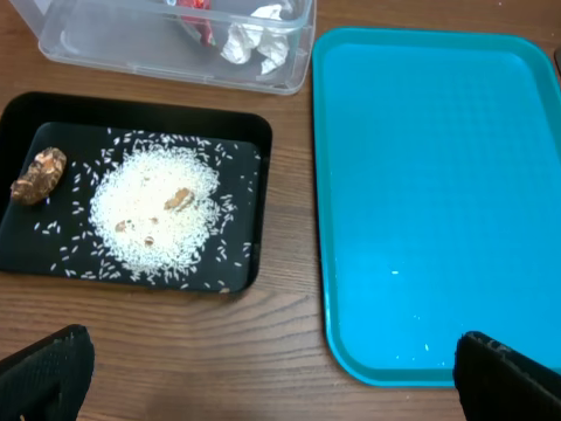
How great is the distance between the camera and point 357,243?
0.385 m

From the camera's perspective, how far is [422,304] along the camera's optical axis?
366 mm

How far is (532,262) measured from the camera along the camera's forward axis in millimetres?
391

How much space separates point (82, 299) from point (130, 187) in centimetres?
11.7

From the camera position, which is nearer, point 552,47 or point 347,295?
point 347,295

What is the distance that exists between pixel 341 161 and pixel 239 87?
0.148m

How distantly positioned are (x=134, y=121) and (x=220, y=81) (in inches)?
4.23

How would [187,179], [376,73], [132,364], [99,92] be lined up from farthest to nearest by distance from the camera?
[376,73] → [99,92] → [187,179] → [132,364]

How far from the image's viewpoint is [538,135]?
0.453 metres

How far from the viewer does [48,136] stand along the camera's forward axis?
0.403 metres

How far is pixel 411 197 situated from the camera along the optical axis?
1.340ft

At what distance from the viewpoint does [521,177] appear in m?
0.428

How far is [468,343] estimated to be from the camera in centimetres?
9.2

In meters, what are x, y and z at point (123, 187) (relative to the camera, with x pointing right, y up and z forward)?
(-0.161, 0.023, 0.385)

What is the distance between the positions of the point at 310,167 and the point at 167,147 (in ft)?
0.511

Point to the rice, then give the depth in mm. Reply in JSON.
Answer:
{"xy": [152, 208], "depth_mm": 377}

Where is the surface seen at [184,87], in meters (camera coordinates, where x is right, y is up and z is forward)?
(-0.114, 0.145, 0.445)

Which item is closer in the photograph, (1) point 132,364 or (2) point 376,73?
(1) point 132,364
